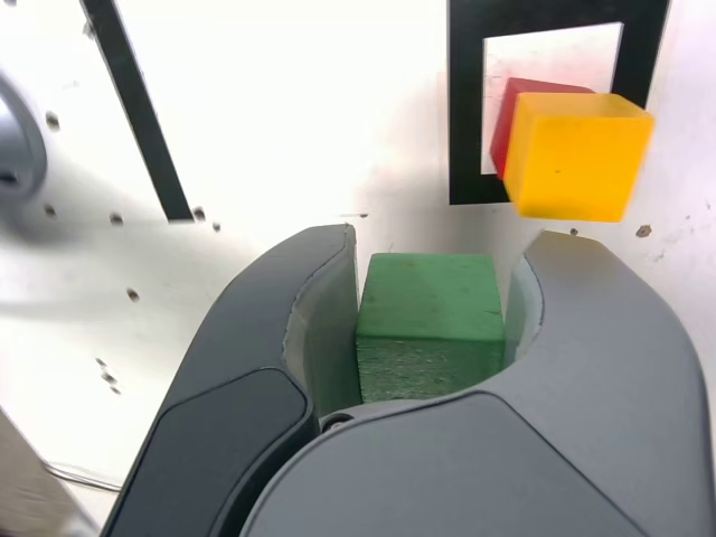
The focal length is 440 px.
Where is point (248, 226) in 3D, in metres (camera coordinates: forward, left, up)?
(0.293, 0.071, 0.029)

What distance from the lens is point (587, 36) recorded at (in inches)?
8.10

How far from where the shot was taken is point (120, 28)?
9.25 inches

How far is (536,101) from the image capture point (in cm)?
16.7

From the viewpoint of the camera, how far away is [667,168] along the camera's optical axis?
9.15 inches

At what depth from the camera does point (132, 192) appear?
0.292 m

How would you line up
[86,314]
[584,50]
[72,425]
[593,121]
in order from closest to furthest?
[593,121] < [584,50] < [86,314] < [72,425]

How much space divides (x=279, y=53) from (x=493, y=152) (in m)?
0.127

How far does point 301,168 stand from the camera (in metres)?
0.264

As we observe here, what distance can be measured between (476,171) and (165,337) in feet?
0.918

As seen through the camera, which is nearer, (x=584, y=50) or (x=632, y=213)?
(x=584, y=50)

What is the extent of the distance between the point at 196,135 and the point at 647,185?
0.260m

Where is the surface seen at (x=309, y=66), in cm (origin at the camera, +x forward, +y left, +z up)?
(23.1, 2.4, 10.8)

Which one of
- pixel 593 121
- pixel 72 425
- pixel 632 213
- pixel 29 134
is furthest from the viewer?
pixel 72 425

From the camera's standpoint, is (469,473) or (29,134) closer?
(469,473)

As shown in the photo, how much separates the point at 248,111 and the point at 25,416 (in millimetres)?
445

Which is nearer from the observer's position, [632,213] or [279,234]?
[632,213]

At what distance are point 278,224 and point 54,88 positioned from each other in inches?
6.08

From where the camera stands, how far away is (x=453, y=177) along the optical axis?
25.3 cm

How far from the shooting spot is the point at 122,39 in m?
0.238

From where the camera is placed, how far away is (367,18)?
0.215m

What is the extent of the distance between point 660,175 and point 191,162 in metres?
0.271

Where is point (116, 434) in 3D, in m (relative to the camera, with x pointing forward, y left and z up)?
(0.461, 0.253, -0.176)
